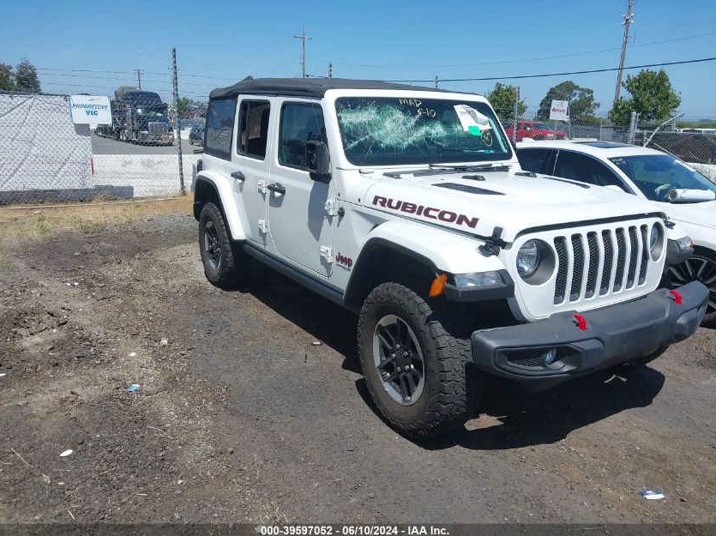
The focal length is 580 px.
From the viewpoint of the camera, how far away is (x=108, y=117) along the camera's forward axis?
10.2 meters

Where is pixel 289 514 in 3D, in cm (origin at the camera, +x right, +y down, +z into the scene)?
(-33, 120, 282)

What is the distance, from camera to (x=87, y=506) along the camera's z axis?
9.23ft

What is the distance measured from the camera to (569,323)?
3.00 metres

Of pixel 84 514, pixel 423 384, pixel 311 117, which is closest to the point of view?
pixel 84 514

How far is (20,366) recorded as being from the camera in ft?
14.0

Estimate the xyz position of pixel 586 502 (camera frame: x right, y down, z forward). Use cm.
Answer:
(118, 121, 299)

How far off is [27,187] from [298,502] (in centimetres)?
923

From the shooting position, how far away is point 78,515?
9.02 feet

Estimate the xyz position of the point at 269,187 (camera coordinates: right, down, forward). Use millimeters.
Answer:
(-741, -677, 4859)

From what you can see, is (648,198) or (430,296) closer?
(430,296)

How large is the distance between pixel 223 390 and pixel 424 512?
1.75 meters

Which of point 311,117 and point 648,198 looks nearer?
point 311,117

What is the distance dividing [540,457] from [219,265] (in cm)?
374

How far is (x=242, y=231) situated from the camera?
5497 millimetres

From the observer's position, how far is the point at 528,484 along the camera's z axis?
10.2 feet

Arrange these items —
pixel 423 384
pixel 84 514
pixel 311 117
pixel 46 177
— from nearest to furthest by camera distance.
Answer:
1. pixel 84 514
2. pixel 423 384
3. pixel 311 117
4. pixel 46 177

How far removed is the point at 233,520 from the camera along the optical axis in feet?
9.06

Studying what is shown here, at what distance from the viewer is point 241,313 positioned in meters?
5.53

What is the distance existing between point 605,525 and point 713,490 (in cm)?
77

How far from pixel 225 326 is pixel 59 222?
200 inches

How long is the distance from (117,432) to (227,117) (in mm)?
3393

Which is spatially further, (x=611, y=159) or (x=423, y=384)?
(x=611, y=159)
